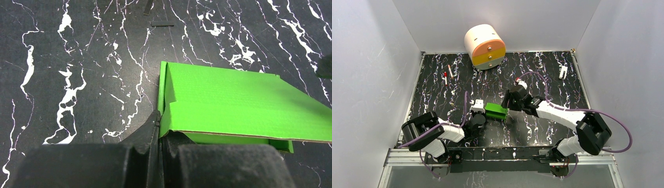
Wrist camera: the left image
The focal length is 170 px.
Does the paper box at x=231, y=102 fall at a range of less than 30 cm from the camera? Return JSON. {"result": true}
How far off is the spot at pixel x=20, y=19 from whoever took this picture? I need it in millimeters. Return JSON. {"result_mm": 196}
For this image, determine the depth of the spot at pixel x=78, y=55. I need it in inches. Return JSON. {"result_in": 7.5}
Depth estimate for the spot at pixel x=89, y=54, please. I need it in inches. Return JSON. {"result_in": 7.6}
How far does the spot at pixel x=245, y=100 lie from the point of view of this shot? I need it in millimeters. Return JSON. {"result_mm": 115}
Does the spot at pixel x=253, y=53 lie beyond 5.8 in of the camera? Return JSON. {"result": true}
